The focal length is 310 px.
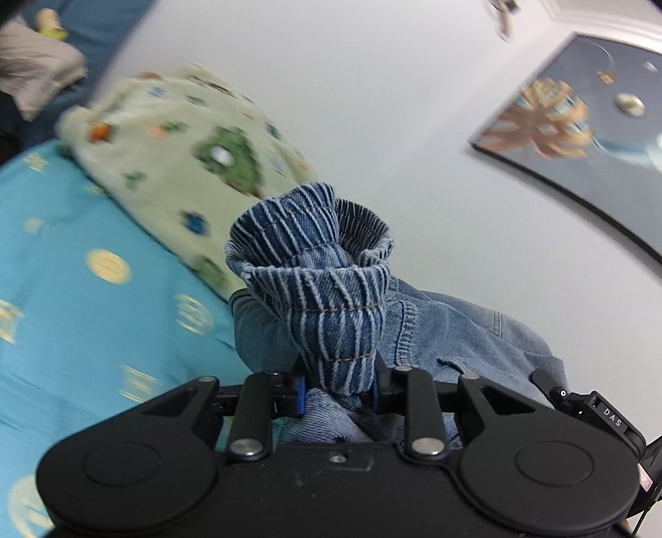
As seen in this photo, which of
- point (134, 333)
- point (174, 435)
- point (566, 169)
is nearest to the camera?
point (174, 435)

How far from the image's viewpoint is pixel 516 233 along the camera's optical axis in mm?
759

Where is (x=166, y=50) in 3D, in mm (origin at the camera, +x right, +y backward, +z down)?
(-620, -738, -842)

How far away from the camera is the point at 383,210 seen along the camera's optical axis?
1.247 metres

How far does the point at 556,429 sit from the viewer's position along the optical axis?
0.056 m

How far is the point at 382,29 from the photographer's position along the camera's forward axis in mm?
909

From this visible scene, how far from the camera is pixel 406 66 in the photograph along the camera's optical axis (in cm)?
103.3

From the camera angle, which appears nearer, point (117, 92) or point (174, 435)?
point (174, 435)

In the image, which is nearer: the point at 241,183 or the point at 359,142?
the point at 241,183

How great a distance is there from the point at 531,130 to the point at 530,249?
1.514ft

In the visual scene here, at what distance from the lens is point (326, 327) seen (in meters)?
0.101

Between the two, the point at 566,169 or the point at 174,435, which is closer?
the point at 174,435

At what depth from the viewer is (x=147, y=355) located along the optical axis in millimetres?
334

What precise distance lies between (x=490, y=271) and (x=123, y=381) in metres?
0.850

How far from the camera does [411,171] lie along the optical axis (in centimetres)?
122.5

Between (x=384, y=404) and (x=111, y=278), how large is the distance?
17.35 inches

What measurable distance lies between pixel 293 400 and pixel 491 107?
137.6 cm

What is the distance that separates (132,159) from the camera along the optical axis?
46.8cm

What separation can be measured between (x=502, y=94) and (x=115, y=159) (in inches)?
54.97

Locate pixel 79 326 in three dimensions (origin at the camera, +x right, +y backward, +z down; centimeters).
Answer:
(-31.4, -27.1, 5.2)

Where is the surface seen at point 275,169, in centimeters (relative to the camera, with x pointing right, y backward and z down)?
(-16.8, -77.1, -30.6)

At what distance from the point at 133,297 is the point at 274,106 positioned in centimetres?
94.2

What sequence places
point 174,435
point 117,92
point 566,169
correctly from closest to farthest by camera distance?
point 174,435, point 117,92, point 566,169
